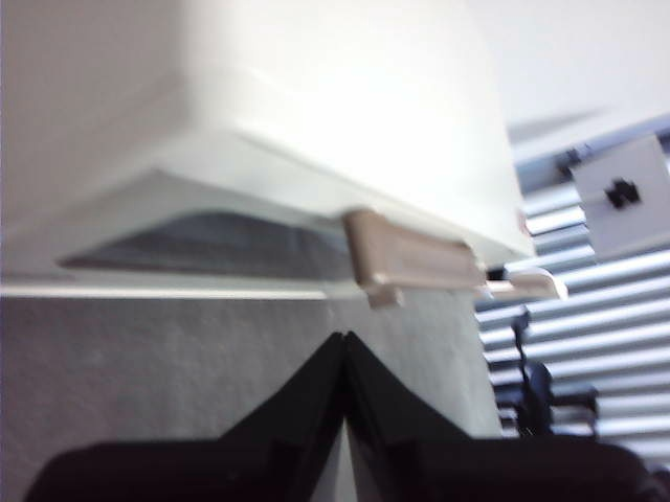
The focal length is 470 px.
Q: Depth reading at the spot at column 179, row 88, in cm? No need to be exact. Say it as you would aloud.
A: ten centimetres
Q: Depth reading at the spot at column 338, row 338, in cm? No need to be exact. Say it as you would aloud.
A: thirteen centimetres
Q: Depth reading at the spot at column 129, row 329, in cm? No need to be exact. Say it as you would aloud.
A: twenty-nine centimetres
